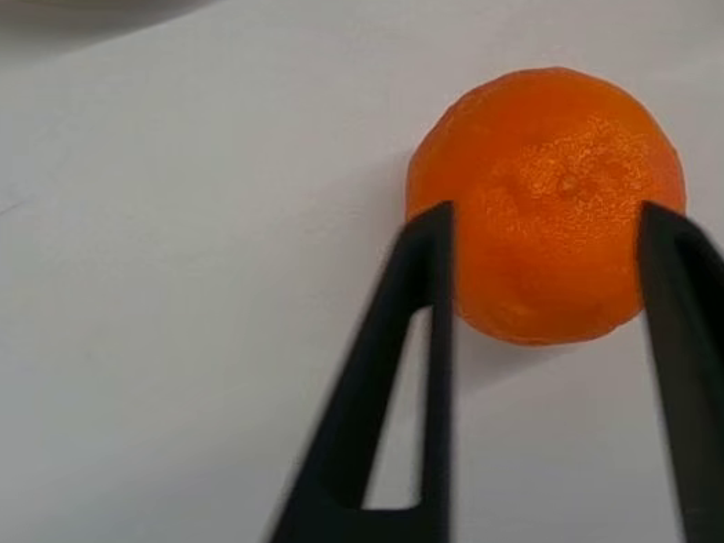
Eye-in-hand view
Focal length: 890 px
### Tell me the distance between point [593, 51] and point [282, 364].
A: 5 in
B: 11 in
A

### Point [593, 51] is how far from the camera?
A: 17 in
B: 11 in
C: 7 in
B

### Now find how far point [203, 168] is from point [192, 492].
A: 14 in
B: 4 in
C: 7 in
B

